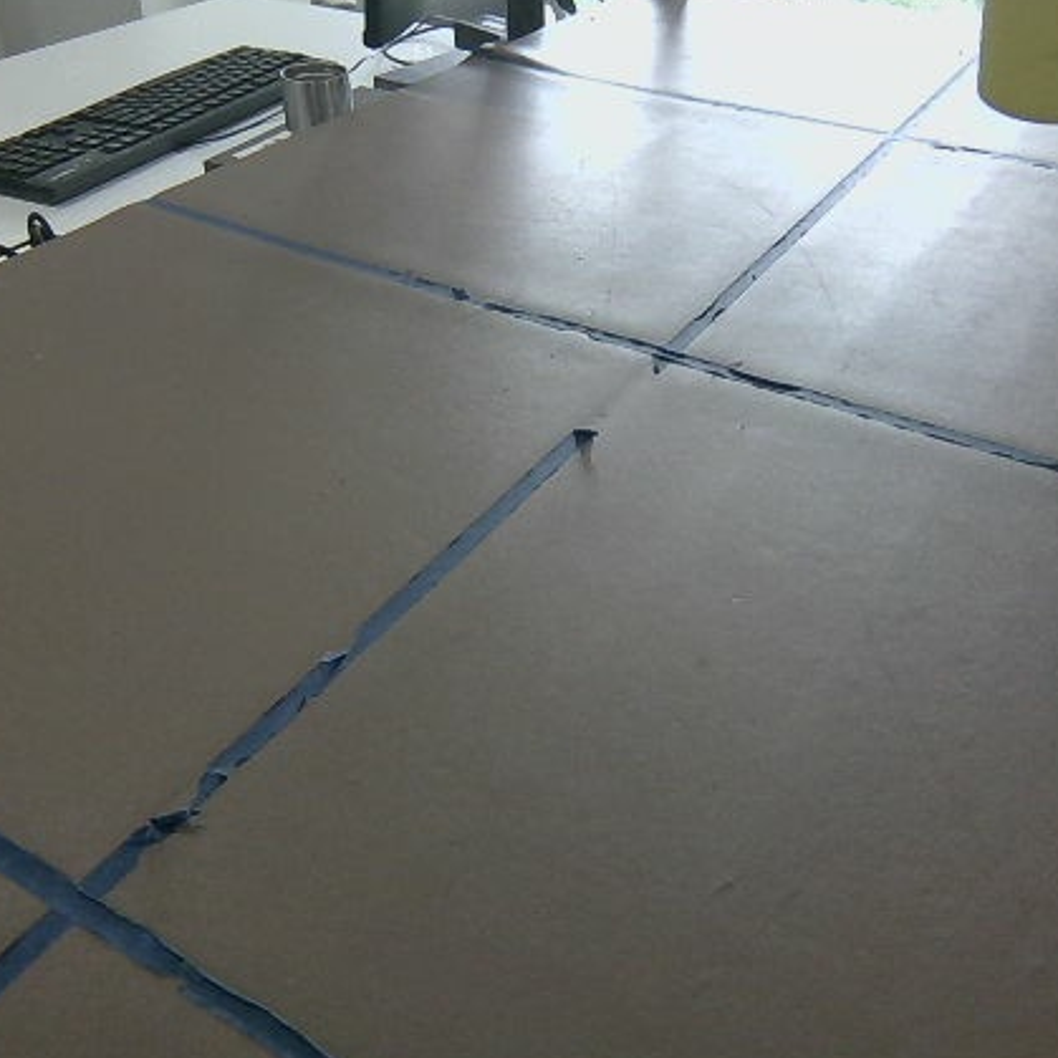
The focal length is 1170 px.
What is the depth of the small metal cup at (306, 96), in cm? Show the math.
Physical size ≈ 5.6 cm
Opposite edges: (282, 100), (350, 90)
Size in pixels = √((350 - 282)² + (100 - 90)²) = 69 px
Distance from the camera = focal length · physical size / size in pixels = 1170 · 5.6 / 69 = 95.0 cm
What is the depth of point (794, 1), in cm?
126.4
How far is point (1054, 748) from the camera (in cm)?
40.4
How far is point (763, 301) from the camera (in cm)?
68.1
